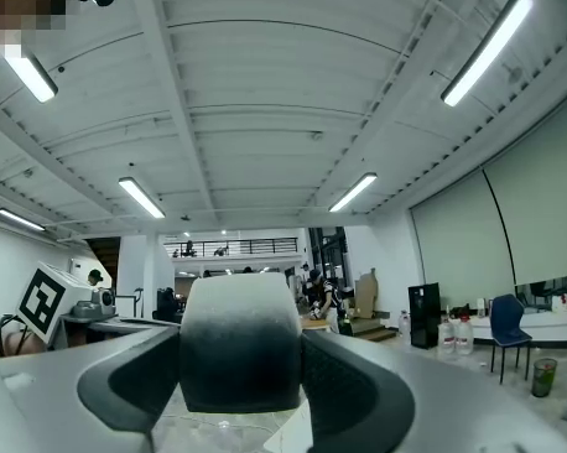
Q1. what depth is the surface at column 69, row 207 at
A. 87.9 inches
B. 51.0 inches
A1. A

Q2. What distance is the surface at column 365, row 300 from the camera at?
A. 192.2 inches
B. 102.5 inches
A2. A

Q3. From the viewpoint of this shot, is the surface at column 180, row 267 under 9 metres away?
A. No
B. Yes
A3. B

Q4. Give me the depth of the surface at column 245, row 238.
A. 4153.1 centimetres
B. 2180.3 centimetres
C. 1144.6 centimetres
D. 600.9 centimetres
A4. D

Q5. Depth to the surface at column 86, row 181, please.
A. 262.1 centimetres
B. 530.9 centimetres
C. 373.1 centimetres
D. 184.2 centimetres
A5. D

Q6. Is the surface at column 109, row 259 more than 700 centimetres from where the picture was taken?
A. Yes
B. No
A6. B

